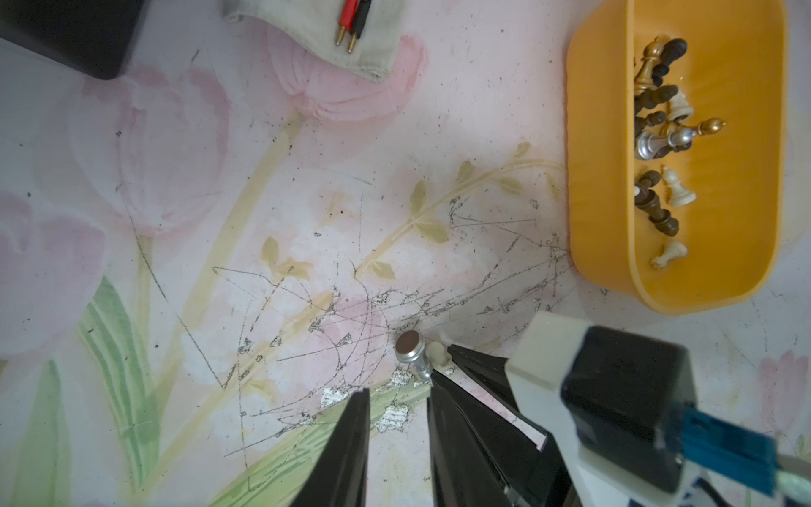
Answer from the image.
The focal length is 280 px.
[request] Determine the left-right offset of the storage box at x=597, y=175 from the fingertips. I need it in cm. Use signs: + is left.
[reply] -15.1
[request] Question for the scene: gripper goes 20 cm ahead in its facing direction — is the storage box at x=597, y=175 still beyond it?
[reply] No.
